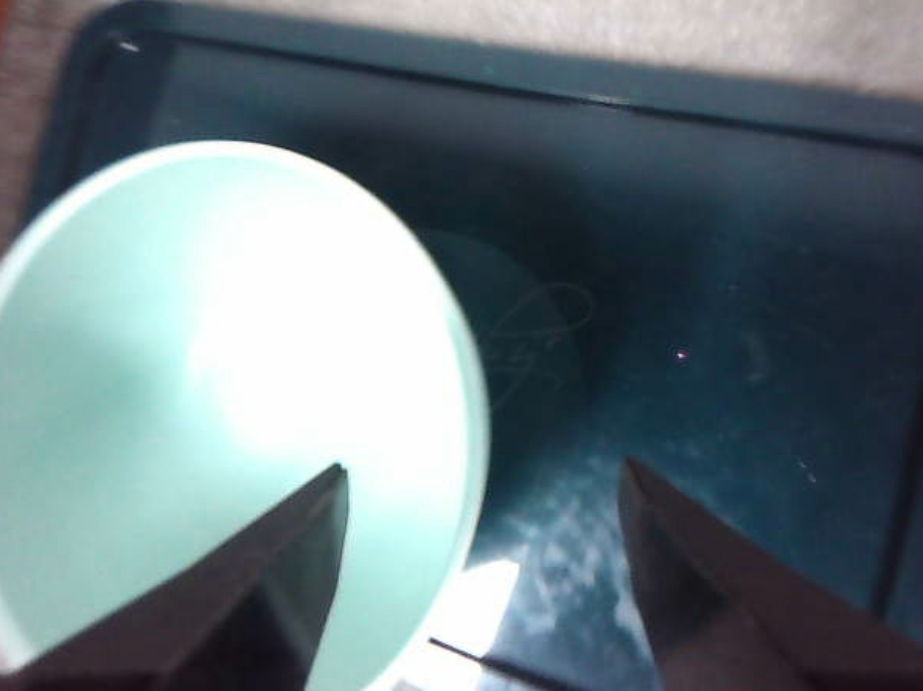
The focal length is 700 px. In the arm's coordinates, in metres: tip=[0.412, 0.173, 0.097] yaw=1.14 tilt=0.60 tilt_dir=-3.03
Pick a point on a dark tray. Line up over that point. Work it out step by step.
Dark tray: pixel (701, 267)
Spot straight below the gripper: (554, 462)
Error right in the picture ≈ 0.036 m
Error up in the picture ≈ 0.048 m
Picture right, in the arm's axes = (cos(yaw), sin(yaw)) = (cos(1.14), sin(1.14)) = (0.418, 0.909)
Picture up, in the arm's axes = (-sin(yaw), cos(yaw)) = (-0.909, 0.418)
Move = error right * picture right + error up * picture up = 0.036 * (0.418, 0.909) + 0.048 * (-0.909, 0.418) = (-0.029, 0.053) m
Goal = tip + move = (0.412, 0.173) + (-0.029, 0.053) = (0.383, 0.226) m
Length of the move = sqrt((-0.029)^2 + 0.053^2) = 0.060 m
Lined up before moving (within 0.02 m)? 0.060 >= 0.02, so no
